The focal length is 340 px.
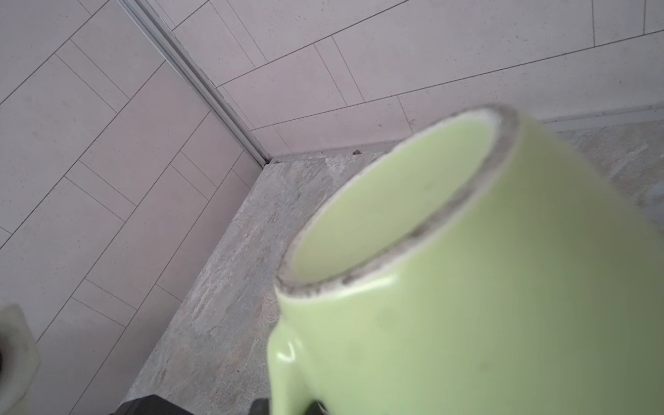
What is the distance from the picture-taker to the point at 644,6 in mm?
370

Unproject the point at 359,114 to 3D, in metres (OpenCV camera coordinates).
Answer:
(0.043, -0.153, 0.630)

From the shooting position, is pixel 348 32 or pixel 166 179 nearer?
pixel 348 32

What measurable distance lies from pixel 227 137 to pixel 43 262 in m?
0.45

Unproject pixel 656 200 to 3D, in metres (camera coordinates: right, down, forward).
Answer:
(0.307, -0.006, 0.374)

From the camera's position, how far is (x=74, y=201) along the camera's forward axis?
58.3 cm

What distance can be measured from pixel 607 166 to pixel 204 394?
591 mm

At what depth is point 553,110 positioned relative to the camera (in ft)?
1.56

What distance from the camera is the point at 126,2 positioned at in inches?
24.96

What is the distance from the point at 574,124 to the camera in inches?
18.32

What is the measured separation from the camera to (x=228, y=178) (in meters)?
0.83

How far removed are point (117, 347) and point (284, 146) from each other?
54.2cm

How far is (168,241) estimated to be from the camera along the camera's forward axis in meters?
0.72

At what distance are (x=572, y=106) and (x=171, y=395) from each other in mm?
700

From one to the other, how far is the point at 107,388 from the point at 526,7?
2.883ft

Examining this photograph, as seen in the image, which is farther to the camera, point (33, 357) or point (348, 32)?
point (348, 32)

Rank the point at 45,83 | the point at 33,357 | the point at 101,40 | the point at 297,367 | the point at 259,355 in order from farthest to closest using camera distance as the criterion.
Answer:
the point at 101,40, the point at 45,83, the point at 259,355, the point at 33,357, the point at 297,367

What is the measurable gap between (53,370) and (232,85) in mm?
626

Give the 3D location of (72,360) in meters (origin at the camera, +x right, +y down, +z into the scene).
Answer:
(-0.493, 0.270, 0.576)

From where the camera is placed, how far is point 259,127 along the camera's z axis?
2.617ft

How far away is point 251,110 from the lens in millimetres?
761

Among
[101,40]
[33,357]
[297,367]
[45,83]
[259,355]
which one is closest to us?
[297,367]

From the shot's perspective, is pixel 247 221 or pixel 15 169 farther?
pixel 247 221
